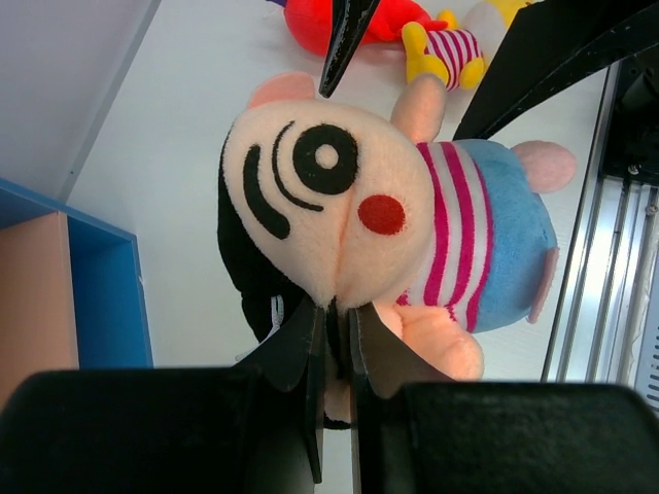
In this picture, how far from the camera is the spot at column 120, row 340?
Roughly 53.1 centimetres.
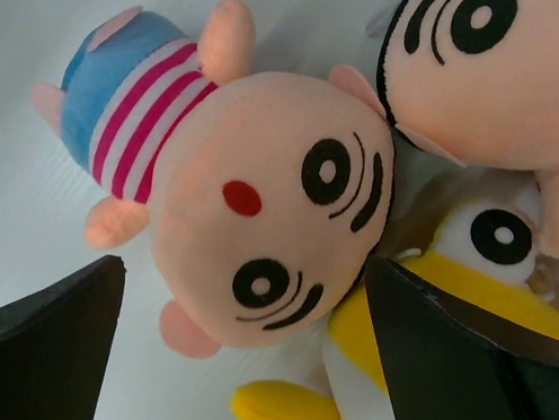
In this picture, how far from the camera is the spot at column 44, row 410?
Roughly 9.0 centimetres.
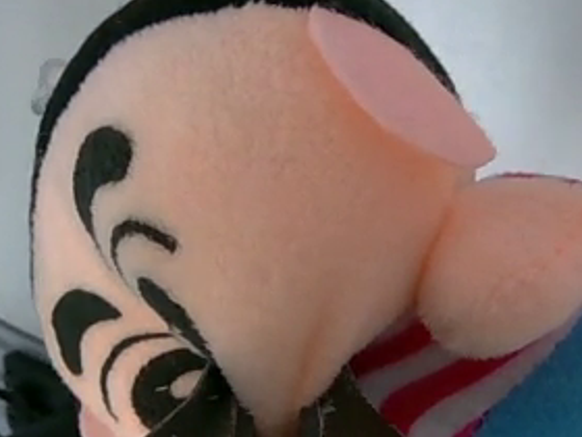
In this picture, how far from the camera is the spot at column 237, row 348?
Roughly 10.7 centimetres.
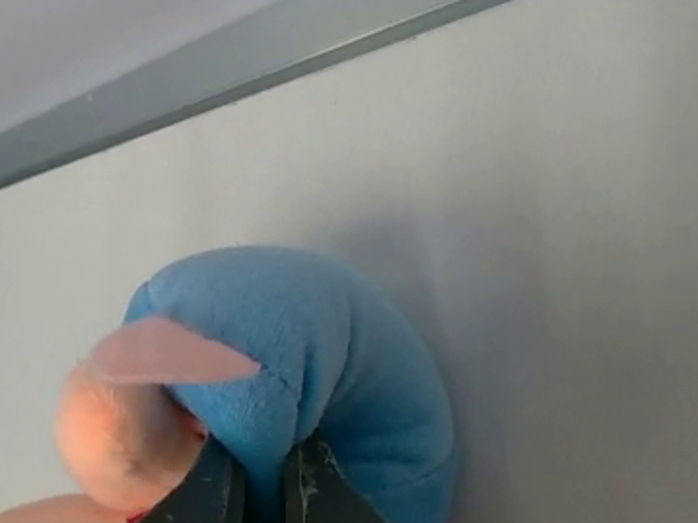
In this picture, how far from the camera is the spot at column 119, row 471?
Roughly 12.8 centimetres.
